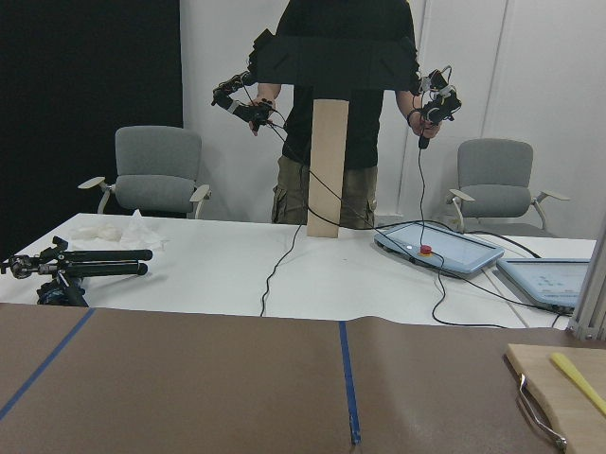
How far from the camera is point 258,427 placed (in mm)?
499

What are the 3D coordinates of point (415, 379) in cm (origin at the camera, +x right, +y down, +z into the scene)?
(14.9, 20.1, 58.8)

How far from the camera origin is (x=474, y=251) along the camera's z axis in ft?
3.889

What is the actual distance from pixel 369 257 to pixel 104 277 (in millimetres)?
662

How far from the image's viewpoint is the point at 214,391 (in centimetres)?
55.2

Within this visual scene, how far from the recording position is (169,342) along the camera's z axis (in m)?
0.635

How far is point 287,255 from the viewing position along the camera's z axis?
1.173 meters

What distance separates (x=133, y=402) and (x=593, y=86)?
278.3 centimetres

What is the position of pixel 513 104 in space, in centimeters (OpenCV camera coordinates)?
(116.2, -69.3, 243.2)

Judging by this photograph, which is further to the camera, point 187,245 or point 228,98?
point 228,98

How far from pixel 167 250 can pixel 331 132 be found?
54.3cm

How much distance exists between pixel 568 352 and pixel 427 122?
832 millimetres

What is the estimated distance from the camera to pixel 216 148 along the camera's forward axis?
250.7 centimetres

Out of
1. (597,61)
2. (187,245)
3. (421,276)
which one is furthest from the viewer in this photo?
(597,61)

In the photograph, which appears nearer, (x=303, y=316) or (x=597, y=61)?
(x=303, y=316)

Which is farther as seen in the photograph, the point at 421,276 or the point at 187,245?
the point at 187,245

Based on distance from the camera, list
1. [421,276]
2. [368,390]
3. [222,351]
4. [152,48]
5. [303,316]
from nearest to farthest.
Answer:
[368,390]
[222,351]
[303,316]
[421,276]
[152,48]

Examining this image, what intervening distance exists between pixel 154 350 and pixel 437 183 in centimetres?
226.1

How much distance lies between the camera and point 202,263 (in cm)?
110.8

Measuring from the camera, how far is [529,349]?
0.631 meters

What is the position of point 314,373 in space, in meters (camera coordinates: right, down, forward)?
(0.015, 0.193, 0.591)

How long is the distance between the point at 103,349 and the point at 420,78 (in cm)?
100.3

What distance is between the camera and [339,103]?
1168 mm
